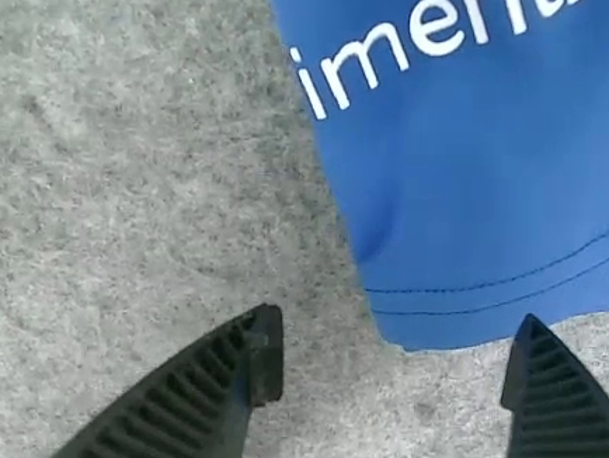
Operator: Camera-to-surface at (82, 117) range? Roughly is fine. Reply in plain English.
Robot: The picture puts the surface at (82, 117) at a depth of 21 cm.
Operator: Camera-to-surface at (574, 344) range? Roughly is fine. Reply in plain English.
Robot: The picture puts the surface at (574, 344) at a depth of 24 cm.
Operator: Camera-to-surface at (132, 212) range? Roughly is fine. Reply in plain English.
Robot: The picture puts the surface at (132, 212) at a depth of 22 cm.
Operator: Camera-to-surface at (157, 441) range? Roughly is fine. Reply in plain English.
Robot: The picture puts the surface at (157, 441) at a depth of 9 cm.
